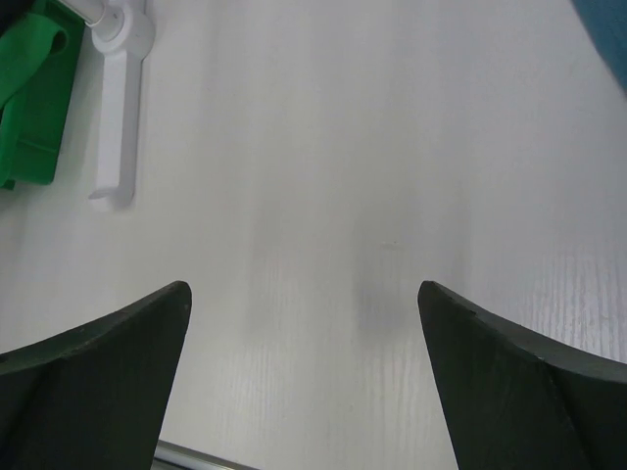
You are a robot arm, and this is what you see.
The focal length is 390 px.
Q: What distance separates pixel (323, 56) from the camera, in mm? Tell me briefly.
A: It's 308 mm away.
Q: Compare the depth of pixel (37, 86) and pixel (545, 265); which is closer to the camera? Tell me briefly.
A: Pixel (545, 265), it seems.
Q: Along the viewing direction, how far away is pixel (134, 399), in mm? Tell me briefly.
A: Maybe 102 mm.
